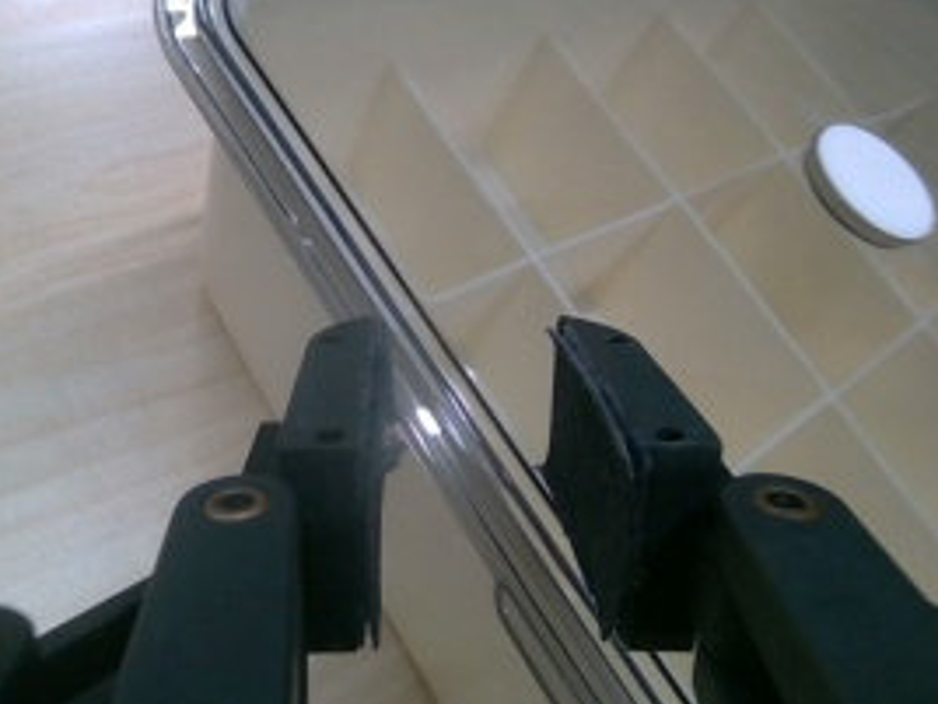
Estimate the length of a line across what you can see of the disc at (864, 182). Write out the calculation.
Real size ≈ 4.5 cm
Opposite edges: (815, 133), (919, 237)
Size in the image = √((919 − 815)² + (237 − 133)²) = 147 px
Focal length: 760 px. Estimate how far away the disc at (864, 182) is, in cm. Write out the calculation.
Distance = focal length × real size / size in the image = 760 × 4.5 / 147 = 23.3 cm
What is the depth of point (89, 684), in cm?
6.3
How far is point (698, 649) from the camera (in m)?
0.075
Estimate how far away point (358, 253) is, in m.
0.105
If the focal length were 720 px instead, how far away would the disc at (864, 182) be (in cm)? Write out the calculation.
Distance = focal length × real size / size in the image = 720 × 4.5 / 147 = 22.0 cm
